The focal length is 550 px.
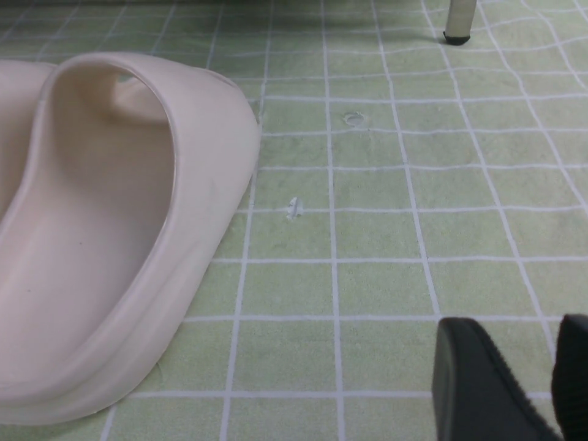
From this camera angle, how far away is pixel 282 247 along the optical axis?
0.31 metres

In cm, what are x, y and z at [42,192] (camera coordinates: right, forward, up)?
(-13.5, 30.0, 1.5)

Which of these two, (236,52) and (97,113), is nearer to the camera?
(97,113)

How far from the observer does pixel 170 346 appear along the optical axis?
26.5 centimetres

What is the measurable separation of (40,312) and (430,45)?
37.7cm

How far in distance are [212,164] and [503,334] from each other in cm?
15.9

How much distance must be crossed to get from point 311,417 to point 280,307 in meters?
0.06

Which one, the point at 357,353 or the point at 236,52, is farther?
the point at 236,52

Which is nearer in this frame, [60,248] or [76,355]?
[76,355]

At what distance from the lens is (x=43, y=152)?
0.968 ft

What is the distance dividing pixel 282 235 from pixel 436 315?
9.8 centimetres

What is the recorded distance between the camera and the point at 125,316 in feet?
0.72

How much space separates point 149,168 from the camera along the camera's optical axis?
1.140 ft

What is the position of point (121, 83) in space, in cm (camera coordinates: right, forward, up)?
(-10.9, 35.4, 8.6)

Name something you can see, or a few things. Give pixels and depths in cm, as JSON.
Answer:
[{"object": "cream slides", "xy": [94, 227], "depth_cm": 31.2}]

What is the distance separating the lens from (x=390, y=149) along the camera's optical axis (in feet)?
1.23

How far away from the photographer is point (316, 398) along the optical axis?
23.8 cm

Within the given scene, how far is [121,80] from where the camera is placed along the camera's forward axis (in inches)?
14.22
